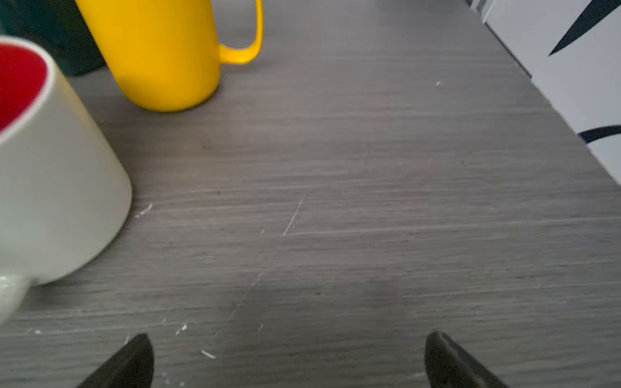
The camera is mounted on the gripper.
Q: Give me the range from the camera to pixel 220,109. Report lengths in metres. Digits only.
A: 0.220
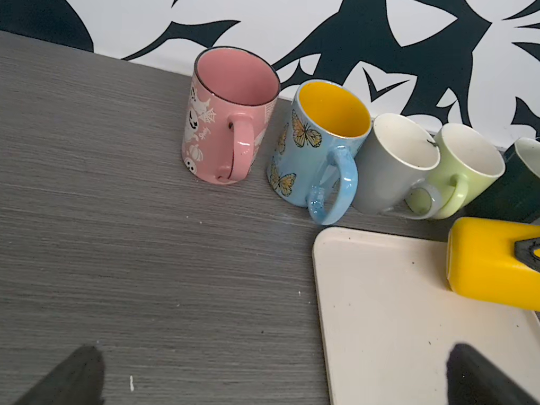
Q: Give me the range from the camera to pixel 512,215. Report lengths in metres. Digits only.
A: 0.458
